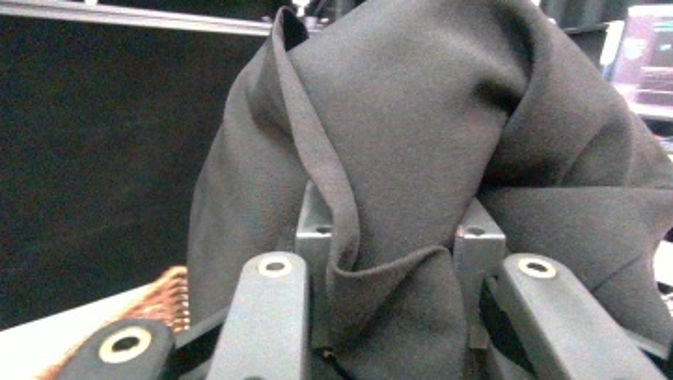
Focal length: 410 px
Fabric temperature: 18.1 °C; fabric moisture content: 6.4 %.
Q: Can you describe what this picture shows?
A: A close-up view from a robot gripper shows its two grey fingers against a large, draped dark grey cloth, with a black panel behind on the left and part of a screen at the upper right.
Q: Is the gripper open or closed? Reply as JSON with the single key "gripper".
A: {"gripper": "open"}
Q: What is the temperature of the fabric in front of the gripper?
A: 18.1 °C
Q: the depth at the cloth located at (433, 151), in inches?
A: Its depth is about 3.1 in.
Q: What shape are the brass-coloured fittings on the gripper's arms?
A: They are round rings with a hole in the middle.
